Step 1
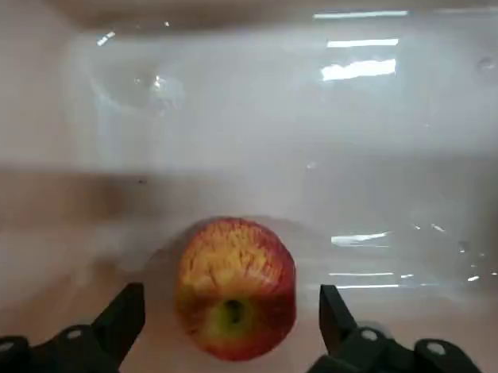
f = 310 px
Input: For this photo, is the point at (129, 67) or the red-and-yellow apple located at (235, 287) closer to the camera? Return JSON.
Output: {"result": "red-and-yellow apple located at (235, 287)"}
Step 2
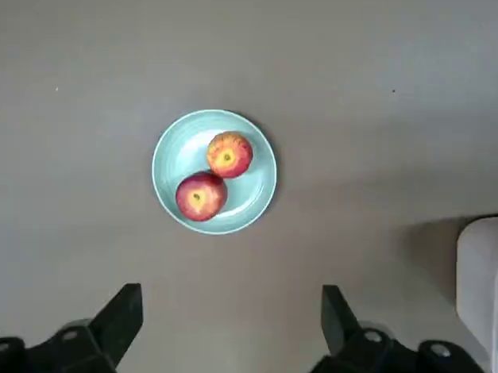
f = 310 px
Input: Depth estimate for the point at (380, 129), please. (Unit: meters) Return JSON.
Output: {"result_m": 0.482}
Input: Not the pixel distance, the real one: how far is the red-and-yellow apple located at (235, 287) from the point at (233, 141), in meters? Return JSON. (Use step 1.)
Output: {"result_m": 0.090}
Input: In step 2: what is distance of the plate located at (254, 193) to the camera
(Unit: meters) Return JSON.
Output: {"result_m": 0.508}
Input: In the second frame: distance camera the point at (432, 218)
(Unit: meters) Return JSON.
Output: {"result_m": 0.502}
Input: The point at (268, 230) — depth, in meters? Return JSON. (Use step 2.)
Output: {"result_m": 0.528}
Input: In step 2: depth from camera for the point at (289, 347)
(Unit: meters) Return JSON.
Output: {"result_m": 0.568}
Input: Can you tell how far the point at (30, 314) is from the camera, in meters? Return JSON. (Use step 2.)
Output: {"result_m": 0.599}
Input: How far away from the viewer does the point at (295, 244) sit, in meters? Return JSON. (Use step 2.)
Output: {"result_m": 0.529}
